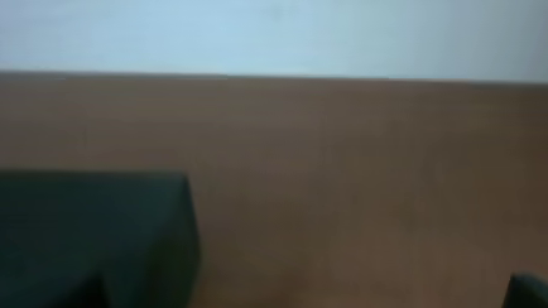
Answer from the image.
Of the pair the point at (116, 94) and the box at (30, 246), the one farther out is the point at (116, 94).
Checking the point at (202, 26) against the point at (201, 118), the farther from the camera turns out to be the point at (202, 26).
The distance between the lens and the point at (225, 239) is 34.6 centimeters.
